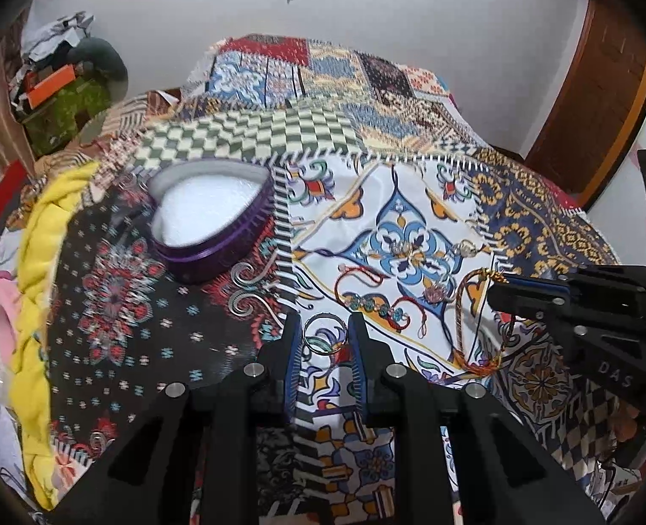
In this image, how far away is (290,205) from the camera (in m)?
0.213

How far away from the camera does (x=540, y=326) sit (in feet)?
0.487

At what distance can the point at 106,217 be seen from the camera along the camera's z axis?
6.66 inches

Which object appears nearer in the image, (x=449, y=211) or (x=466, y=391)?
(x=466, y=391)

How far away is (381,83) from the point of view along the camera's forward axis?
552 mm

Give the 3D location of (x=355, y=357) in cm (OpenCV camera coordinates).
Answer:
(1.3, 3.7, 9.5)

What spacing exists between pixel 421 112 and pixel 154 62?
1.462 m

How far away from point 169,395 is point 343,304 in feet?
0.382

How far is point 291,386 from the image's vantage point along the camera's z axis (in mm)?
78

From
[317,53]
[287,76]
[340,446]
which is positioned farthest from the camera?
[317,53]

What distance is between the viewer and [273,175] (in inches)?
8.75

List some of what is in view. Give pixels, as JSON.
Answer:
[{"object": "ring", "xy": [325, 341]}]

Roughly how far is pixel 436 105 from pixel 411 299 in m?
0.666

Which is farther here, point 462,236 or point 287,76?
point 287,76

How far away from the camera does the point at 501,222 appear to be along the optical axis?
232 millimetres

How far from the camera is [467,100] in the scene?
4.412 feet

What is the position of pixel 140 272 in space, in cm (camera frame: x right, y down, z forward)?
(-13.3, 0.8, 15.6)

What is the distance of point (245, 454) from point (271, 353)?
4.4cm
